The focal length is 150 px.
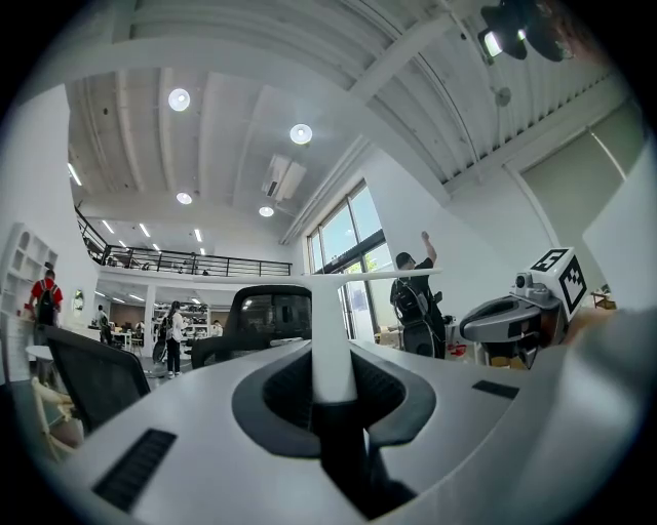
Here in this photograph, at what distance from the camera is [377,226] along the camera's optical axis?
3.50 metres

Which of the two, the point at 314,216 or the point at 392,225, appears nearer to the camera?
the point at 392,225

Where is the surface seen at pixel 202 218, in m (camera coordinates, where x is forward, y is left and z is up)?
(4.846, 4.703, 1.737)

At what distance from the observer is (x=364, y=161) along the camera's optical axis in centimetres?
354.0

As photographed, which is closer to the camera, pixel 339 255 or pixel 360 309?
pixel 360 309

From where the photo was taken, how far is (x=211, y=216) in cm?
508.0

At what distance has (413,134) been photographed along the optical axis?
1205mm

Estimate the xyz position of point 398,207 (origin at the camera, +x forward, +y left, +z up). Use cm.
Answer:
(268.2, -135.4, 107.8)

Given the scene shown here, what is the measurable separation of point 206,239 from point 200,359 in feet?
21.17

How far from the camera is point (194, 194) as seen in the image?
14.812 feet

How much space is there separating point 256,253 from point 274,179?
3117 millimetres

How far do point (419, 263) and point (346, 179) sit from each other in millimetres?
3103

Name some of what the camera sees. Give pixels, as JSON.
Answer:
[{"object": "handle", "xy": [332, 349]}]

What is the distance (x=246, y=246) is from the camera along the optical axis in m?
5.71

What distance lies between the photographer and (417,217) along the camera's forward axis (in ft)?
7.75

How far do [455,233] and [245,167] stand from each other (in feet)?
18.73

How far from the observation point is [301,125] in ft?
9.37

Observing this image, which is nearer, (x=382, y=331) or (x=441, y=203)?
(x=441, y=203)
